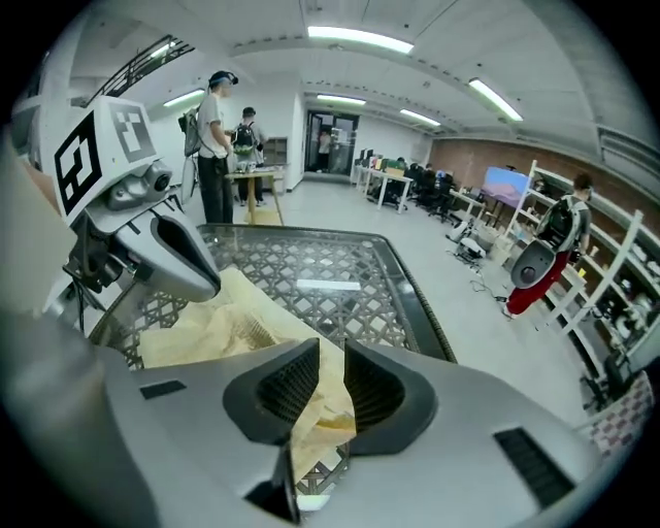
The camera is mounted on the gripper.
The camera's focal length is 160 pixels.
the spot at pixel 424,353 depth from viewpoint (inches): 7.4
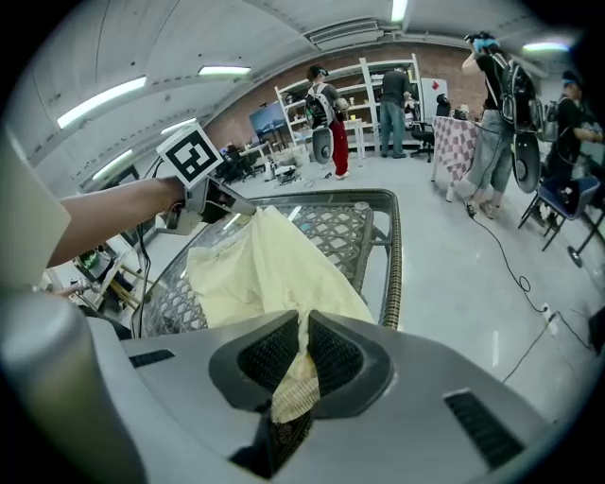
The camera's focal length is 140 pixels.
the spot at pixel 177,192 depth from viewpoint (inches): 6.7
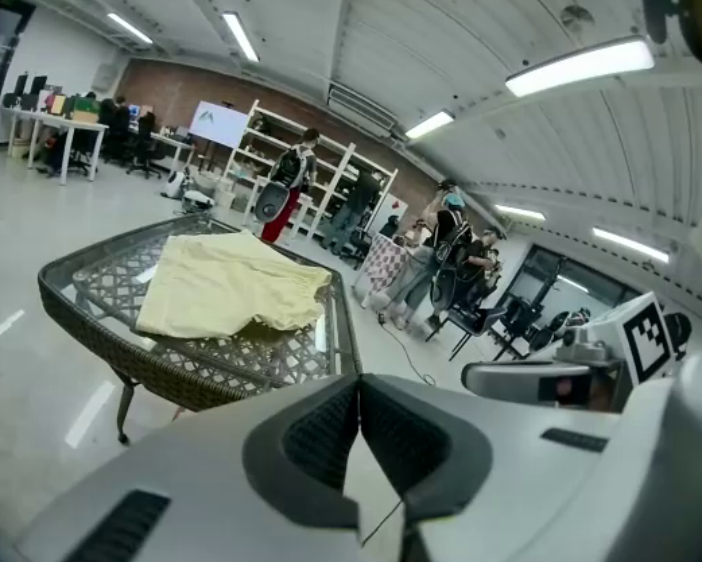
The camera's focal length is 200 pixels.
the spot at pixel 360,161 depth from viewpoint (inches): 142.8
